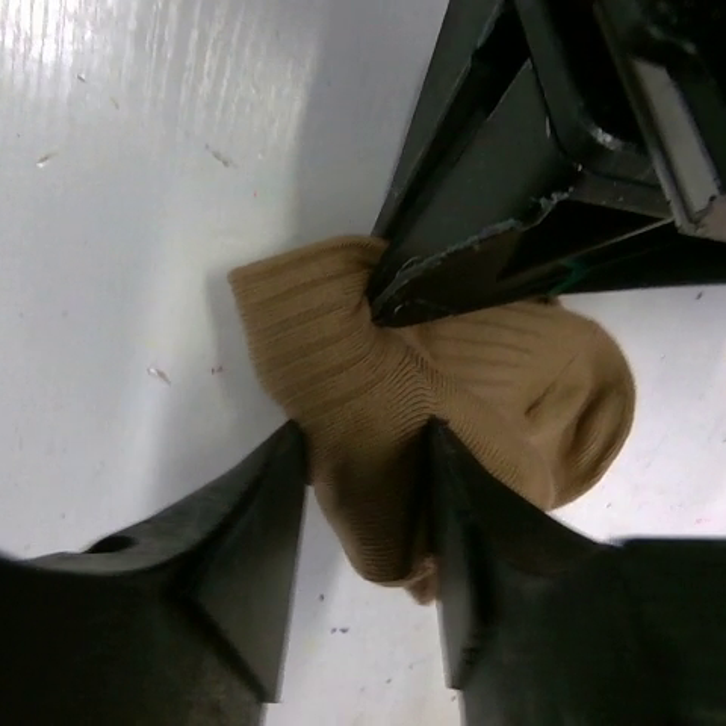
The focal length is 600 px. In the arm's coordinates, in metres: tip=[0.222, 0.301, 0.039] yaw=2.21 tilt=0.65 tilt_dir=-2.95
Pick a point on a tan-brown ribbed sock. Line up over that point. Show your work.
Tan-brown ribbed sock: pixel (528, 378)
Spot straight below the gripper: (365, 433)
Offset right in the picture ~ 0.058 m
Offset up in the picture ~ 0.001 m
Picture right, in the arm's axes = (cos(yaw), sin(yaw)) = (cos(2.21), sin(2.21)) = (-0.597, 0.803)
Picture up, in the arm's axes = (-sin(yaw), cos(yaw)) = (-0.803, -0.597)
Move = offset right * picture right + offset up * picture up = 0.058 * (-0.597, 0.803) + 0.001 * (-0.803, -0.597) = (-0.035, 0.046) m
Target = tip + move = (0.222, 0.301) + (-0.035, 0.046) = (0.187, 0.347) m
Distance to move = sqrt((-0.035)**2 + 0.046**2) = 0.058 m
Lined up before moving (within 0.02 m)? 0.058 >= 0.02, so no
